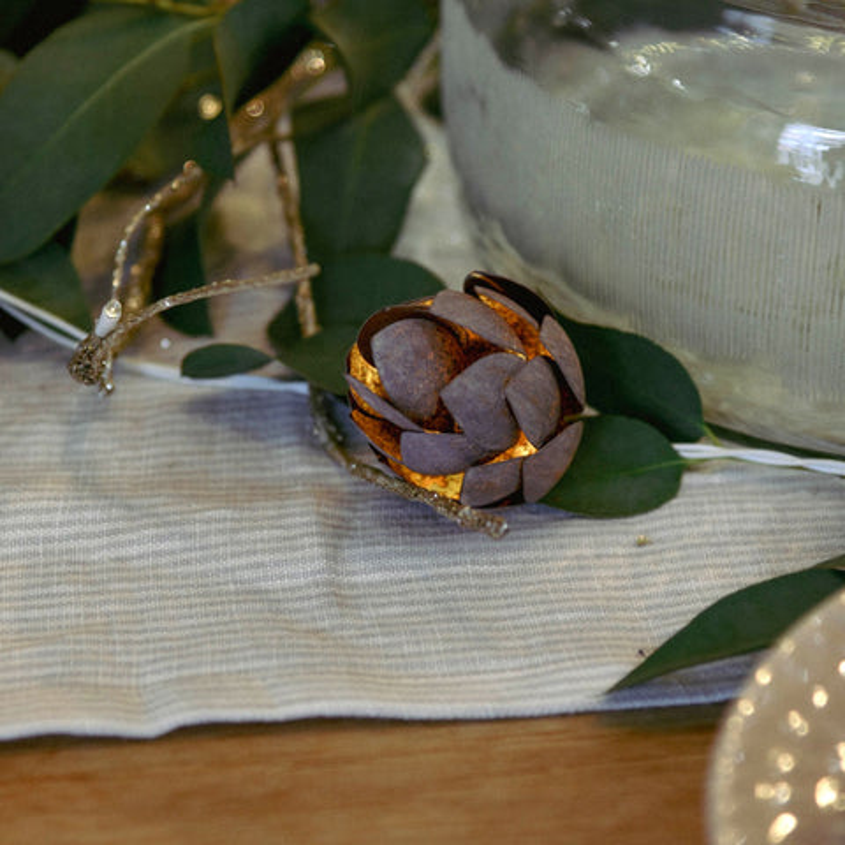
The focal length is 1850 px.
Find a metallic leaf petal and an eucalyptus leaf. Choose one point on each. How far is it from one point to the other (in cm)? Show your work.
Metallic leaf petal: pixel (416, 365), depth ≈ 38.7 cm
Eucalyptus leaf: pixel (345, 312), depth ≈ 45.9 cm
Gap across the image ≈ 2.3 cm
Depth gap = 45.9 - 38.7 = 7.2 cm
Distance = sqrt(gap across the image^2 + depth gap^2) = sqrt(2.3^2 + 7.2^2) = 7.6 cm
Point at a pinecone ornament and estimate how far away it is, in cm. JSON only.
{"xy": [470, 393], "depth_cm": 38.1}
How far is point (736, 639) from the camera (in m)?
0.37
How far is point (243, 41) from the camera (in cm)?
45.0
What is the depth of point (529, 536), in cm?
41.0
